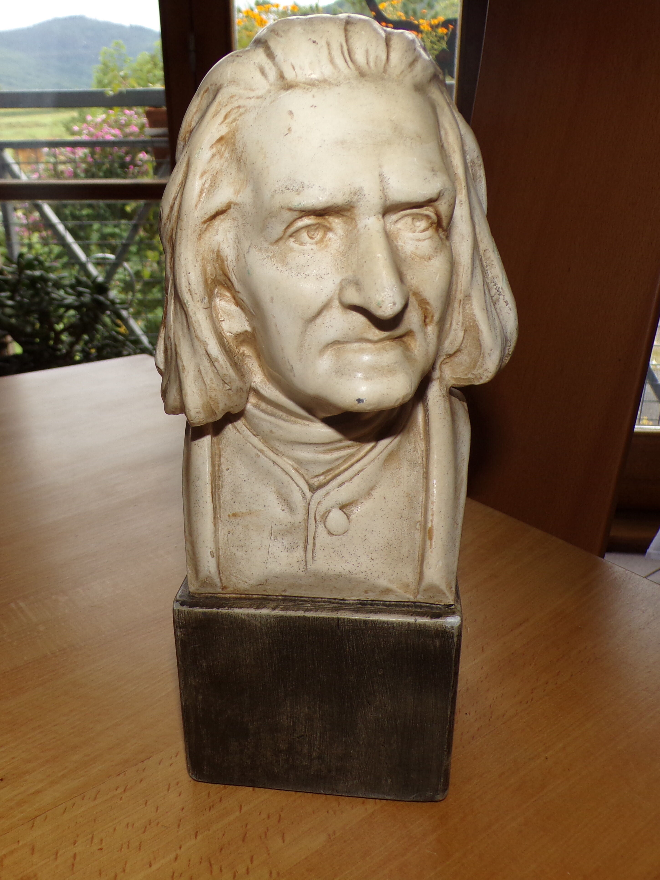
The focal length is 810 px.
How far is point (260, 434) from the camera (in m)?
0.26
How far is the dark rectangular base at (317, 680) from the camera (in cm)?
39.3
